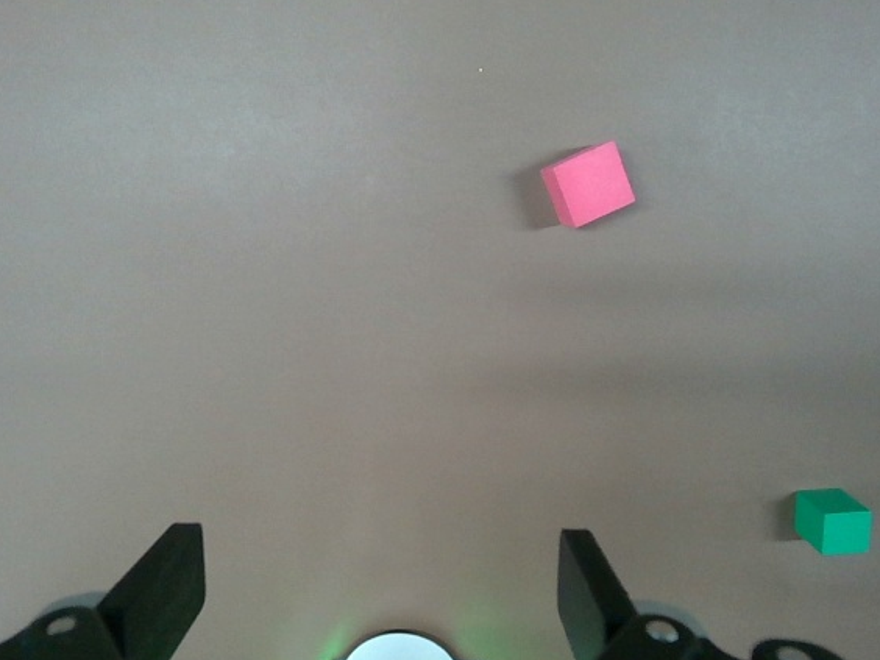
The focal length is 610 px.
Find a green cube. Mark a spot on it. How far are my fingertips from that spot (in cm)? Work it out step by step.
Where the fingertips would meet: pixel (381, 563), depth ≈ 16.4 cm
Green cube: pixel (832, 523), depth ≈ 62.8 cm
Ahead = object depth - fingertip depth = 62.8 - 16.4 = 46.4 cm
Right of the fingertips ≈ 44.3 cm
Down from the fingertips ≈ 13.6 cm
Distance = √(ahead² + right² + down²) = √(46.4² + 44.3² + 13.6²) = 65.6 cm
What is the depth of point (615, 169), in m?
0.542
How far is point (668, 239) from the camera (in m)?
0.613
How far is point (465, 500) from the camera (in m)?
0.681
